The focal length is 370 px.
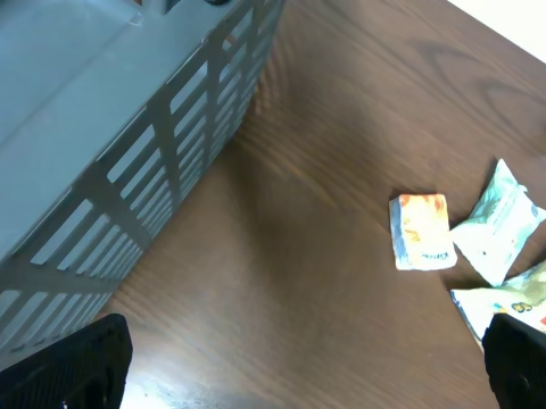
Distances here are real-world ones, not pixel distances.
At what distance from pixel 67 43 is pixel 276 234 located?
0.265 metres

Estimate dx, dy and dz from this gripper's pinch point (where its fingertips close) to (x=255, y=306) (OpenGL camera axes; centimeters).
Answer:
(-2.3, -5.9, -24.3)

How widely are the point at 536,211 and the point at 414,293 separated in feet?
0.534

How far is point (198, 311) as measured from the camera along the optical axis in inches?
13.03

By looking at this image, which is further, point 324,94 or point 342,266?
point 324,94

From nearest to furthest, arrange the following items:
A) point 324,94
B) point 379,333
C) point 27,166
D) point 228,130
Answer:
point 27,166
point 228,130
point 379,333
point 324,94

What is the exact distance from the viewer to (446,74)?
0.446 meters

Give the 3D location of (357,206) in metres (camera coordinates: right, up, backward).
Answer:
(0.089, -0.002, -0.379)

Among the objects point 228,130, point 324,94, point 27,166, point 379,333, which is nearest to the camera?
point 27,166

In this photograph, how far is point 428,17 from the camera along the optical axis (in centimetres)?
46.8

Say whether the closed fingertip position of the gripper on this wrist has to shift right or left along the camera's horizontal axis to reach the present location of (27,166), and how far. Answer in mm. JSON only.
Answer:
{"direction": "left", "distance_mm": 61}

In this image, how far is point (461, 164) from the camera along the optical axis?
1.351ft

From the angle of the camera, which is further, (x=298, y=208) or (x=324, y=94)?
(x=324, y=94)

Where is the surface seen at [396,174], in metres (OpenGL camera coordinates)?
(0.136, 0.033, -0.396)

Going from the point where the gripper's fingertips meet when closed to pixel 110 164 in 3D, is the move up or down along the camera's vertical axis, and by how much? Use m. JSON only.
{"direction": "up", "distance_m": 0.047}

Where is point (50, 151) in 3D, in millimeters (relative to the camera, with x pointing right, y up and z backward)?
(-49, 12, -86)

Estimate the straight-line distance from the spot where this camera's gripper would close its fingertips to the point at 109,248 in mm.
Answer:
132

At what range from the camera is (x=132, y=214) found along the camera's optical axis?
0.632 ft

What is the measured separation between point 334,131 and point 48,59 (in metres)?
0.281

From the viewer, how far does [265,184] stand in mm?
372

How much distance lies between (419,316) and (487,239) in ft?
0.342

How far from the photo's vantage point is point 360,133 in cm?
40.4

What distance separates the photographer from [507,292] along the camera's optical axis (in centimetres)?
35.1

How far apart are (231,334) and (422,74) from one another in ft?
1.213

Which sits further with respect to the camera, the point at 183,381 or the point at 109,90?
the point at 183,381

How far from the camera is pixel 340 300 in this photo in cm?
35.0

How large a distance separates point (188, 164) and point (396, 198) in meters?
0.238
